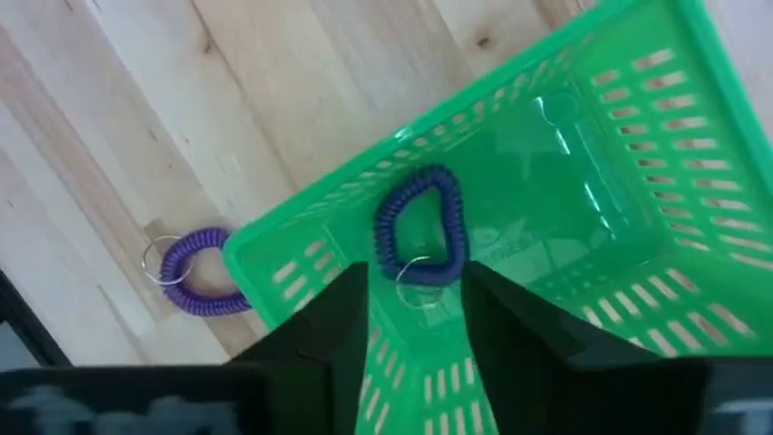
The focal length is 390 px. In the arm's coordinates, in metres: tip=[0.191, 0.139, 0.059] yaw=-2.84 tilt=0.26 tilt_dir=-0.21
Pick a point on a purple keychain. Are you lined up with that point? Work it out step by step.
Purple keychain: pixel (420, 236)
Where the gripper would land: (442, 225)
Gap right in the picture ≈ -0.010 m
Gap up in the picture ≈ -0.007 m
Picture right, in the arm's axes = (cos(yaw), sin(yaw)) = (cos(-2.84), sin(-2.84)) = (-0.955, -0.297)
Picture up, in the arm's axes = (-sin(yaw), cos(yaw)) = (0.297, -0.955)
Move = gap right * picture right + gap up * picture up = -0.010 * (-0.955, -0.297) + (-0.007) * (0.297, -0.955) = (0.007, 0.010) m
Goal = tip + move = (0.191, 0.139) + (0.007, 0.010) = (0.198, 0.149) m
Distance to move = sqrt(0.007^2 + 0.010^2) = 0.012 m
Lined up (within 0.02 m)? 0.012 < 0.02, so yes
